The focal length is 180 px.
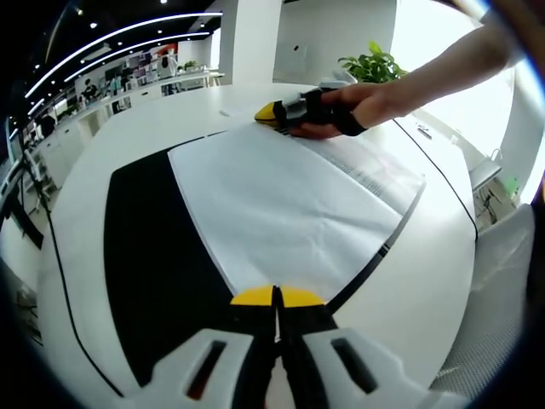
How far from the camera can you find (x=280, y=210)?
17.7cm

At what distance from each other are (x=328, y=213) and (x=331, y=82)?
234mm

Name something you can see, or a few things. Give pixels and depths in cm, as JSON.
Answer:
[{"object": "blank page", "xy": [281, 196], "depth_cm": 19.1}]

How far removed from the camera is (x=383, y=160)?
275mm

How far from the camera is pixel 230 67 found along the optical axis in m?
2.06

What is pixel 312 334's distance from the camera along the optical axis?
60mm

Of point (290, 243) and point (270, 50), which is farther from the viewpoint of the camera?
point (270, 50)

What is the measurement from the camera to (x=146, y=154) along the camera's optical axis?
0.25m

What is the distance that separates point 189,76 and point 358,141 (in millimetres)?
2695

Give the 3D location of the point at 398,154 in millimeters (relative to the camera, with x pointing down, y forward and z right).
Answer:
(-116, 337, 288)

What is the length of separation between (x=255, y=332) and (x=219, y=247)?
0.09 metres

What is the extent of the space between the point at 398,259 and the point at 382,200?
80 mm

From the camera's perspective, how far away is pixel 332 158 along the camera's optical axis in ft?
0.84

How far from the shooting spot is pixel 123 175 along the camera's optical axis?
0.20 metres

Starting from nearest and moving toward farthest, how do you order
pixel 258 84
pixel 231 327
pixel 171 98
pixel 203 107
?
pixel 231 327 < pixel 203 107 < pixel 171 98 < pixel 258 84

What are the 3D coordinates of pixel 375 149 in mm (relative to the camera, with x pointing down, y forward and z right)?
(-109, 307, 200)

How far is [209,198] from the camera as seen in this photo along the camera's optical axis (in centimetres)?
18.3

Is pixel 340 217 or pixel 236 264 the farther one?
pixel 340 217
